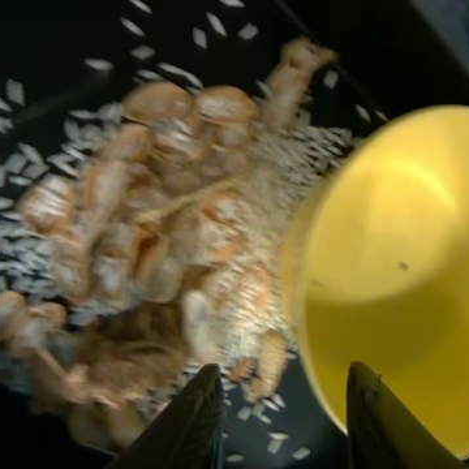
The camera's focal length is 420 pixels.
Operator: Can you confirm the jaws are lined up with the yellow bowl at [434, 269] to within 0.03 m?
Robot: no
Operator: How far does the TCP still need to travel forward to reach the level of the yellow bowl, in m? No need to be exact.
Robot: 0.09
